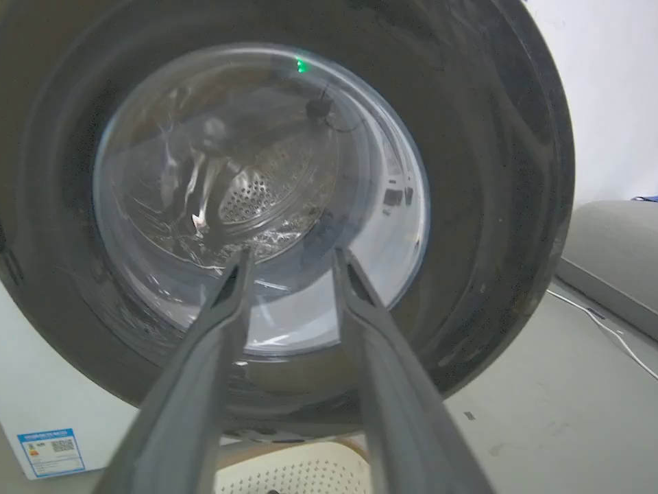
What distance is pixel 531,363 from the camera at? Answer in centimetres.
I'd say 94.0 centimetres.
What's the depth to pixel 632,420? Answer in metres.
0.825 metres.
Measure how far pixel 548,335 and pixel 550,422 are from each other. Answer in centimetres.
My estimate is 36.6 centimetres.
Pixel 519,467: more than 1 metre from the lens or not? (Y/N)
N
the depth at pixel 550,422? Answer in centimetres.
77.7 centimetres.
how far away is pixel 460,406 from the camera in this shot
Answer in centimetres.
About 77.1 centimetres.
